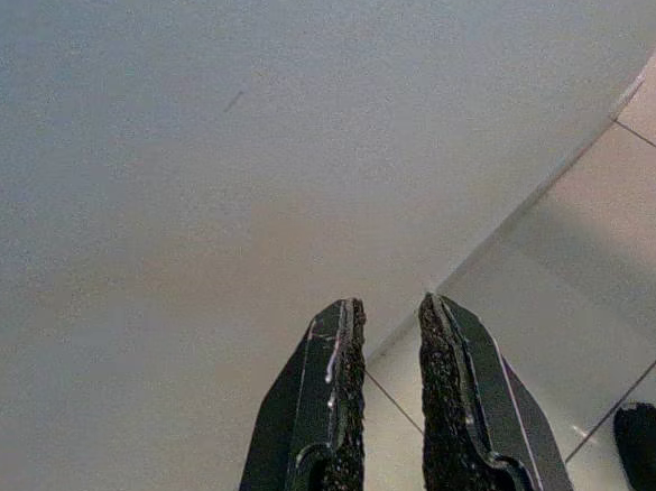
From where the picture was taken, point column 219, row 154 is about 16 cm away.
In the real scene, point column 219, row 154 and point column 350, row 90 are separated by 6 cm, point to point.
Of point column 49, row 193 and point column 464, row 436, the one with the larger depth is point column 49, row 193.
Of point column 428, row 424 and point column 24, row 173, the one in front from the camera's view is point column 428, row 424.
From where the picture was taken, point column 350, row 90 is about 19 cm away.
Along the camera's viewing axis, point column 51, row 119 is 11 cm out.
